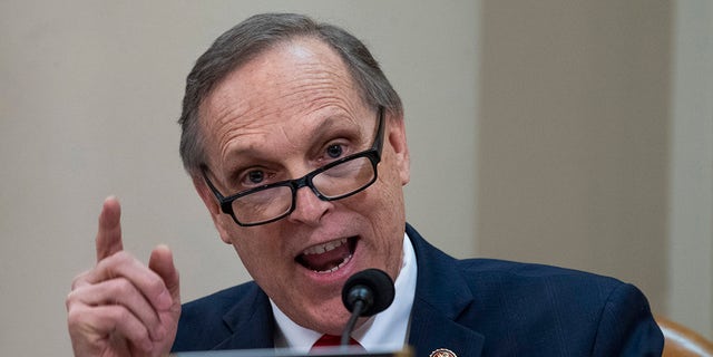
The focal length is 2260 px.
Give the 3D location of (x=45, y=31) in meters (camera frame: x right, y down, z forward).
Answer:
(-1.06, -0.50, 7.71)

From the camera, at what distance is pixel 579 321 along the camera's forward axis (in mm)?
5223

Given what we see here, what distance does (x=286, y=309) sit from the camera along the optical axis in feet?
17.4

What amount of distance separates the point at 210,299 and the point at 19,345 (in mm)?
1572

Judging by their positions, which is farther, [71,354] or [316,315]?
[71,354]

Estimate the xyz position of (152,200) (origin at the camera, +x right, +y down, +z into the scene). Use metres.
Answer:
(-0.70, 0.07, 7.80)

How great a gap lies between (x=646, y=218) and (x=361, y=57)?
278cm

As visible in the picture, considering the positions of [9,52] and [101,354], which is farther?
[9,52]

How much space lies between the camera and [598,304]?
526cm

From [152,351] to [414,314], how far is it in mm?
821

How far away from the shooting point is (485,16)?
816cm

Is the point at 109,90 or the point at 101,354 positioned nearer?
the point at 101,354

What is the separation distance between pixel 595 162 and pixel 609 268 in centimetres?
38

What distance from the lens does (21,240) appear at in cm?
773

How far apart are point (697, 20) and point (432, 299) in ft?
9.22

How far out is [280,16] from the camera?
5461mm

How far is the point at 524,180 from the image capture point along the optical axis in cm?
811

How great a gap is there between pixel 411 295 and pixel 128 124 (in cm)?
248

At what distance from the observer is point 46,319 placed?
768 centimetres

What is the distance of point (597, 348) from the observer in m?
5.09

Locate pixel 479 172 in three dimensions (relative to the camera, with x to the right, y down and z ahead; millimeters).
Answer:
(448, -22, 8234)
